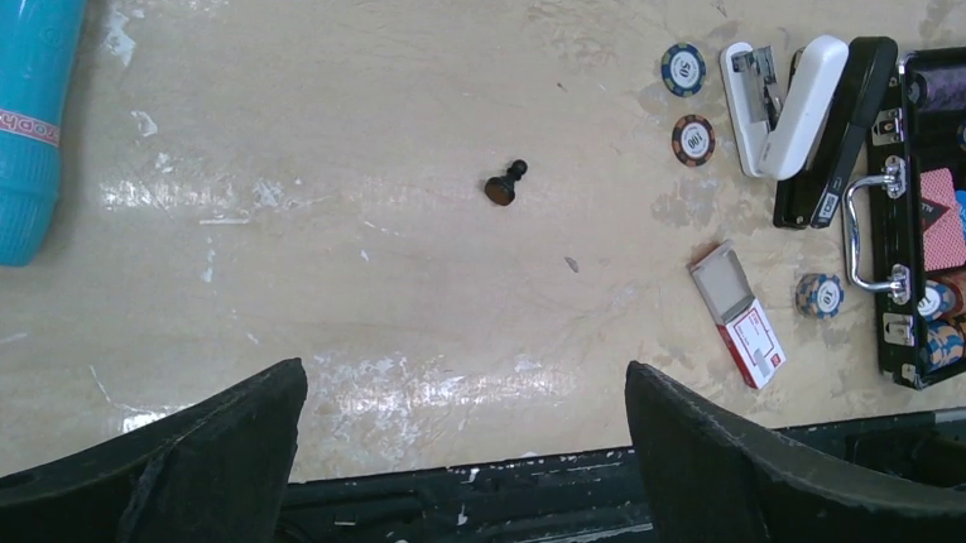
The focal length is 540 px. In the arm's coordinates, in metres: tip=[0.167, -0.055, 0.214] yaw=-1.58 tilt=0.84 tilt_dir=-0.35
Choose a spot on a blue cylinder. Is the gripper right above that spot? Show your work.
Blue cylinder: at (8, 111)
Spot straight below the gripper: (364, 298)
Offset right in the picture ≈ -0.163 m
Offset up in the picture ≈ 0.094 m
Picture right, in the arm's axes = (cos(yaw), sin(yaw)) = (cos(-1.58), sin(-1.58)) = (-0.009, -1.000)
Picture up, in the arm's axes = (-sin(yaw), cos(yaw)) = (1.000, -0.009)
Move = offset right × picture right + offset up × picture up = -0.163 × (-0.009, -1.000) + 0.094 × (1.000, -0.009) = (0.095, 0.162) m
New position = tip + move = (0.167, -0.055) + (0.095, 0.162) = (0.262, 0.107) m
Distance to move = √(0.095² + 0.162²) = 0.188 m
Lined up (within 0.02 m)? 0.188 ≥ 0.02, so no
